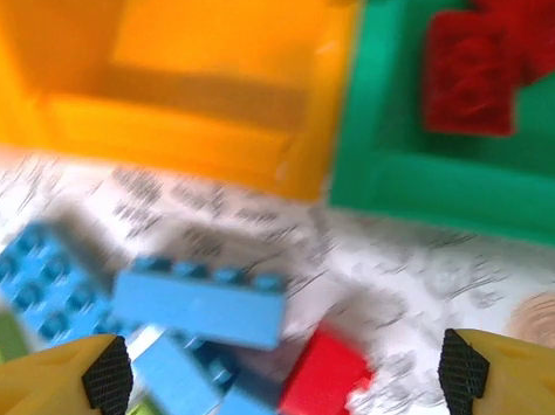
- To open up space between the gripper and the red lego at pixel (x=331, y=369), which way should the gripper move sideways?
= left
- Relative to the red lego at pixel (x=331, y=369), is the blue brick at pixel (x=218, y=305) on the left or the right in the image?
= left
- Which way in the image should the gripper move, vertically, to back off from the red lego at pixel (x=331, y=369)? Reply with up or down.
= up
- Is the blue brick at pixel (x=218, y=305) located up or down from the red lego at pixel (x=331, y=369), as seen in the picture?
= up
